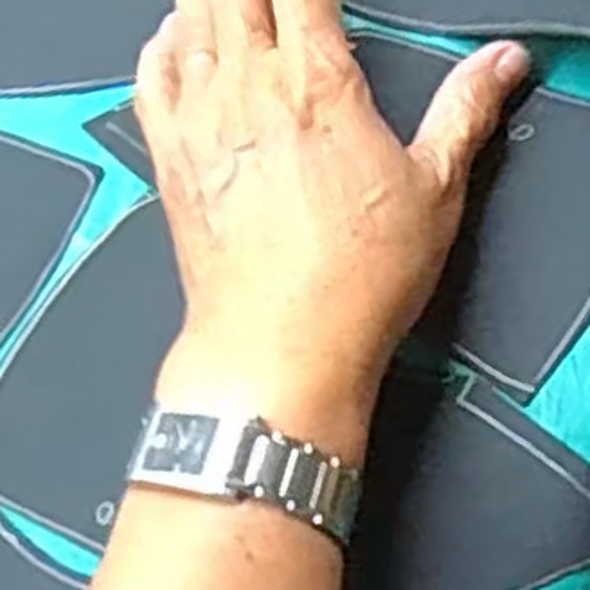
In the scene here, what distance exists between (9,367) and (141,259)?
1.97 inches

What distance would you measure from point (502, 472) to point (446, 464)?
16 mm

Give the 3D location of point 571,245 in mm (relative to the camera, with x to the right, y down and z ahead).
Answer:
(84, -15, 354)

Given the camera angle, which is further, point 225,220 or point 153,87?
point 153,87

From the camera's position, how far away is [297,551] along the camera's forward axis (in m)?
0.286

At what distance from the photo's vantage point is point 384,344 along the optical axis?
1.027 feet

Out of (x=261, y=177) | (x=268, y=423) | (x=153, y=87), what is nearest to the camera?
(x=268, y=423)

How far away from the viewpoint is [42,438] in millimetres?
361

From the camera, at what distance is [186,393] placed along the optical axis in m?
0.301

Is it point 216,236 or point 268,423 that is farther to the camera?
point 216,236

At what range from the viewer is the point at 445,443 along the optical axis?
0.342 meters

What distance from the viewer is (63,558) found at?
0.347 meters

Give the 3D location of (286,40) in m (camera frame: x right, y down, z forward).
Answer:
(-0.002, -0.074, 0.340)

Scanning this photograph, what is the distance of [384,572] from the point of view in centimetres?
33.3

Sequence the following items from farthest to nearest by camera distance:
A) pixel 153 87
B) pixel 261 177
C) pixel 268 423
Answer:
pixel 153 87
pixel 261 177
pixel 268 423

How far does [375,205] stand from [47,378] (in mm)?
117

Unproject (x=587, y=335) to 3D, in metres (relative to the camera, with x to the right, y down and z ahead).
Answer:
(0.086, 0.012, 0.345)

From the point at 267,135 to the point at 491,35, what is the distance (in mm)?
87

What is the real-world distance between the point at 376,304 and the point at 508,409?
60 millimetres

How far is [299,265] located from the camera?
31.1cm

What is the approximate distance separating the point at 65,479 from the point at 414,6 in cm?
18.2

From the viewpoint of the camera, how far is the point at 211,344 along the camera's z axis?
30.9 centimetres

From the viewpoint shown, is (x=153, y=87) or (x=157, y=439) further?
(x=153, y=87)
